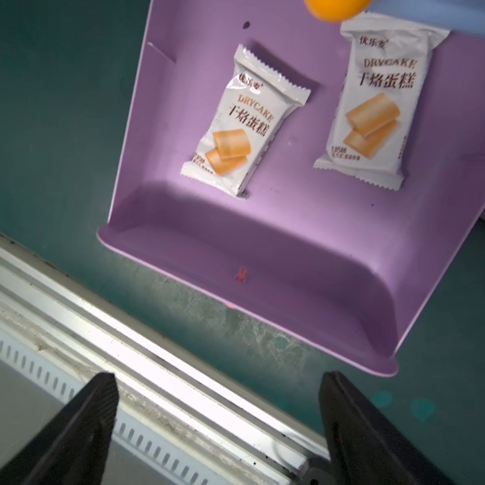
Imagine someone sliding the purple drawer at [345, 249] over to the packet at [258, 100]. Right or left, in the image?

left

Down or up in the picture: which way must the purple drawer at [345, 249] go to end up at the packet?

up

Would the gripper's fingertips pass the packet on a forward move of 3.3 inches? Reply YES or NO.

NO

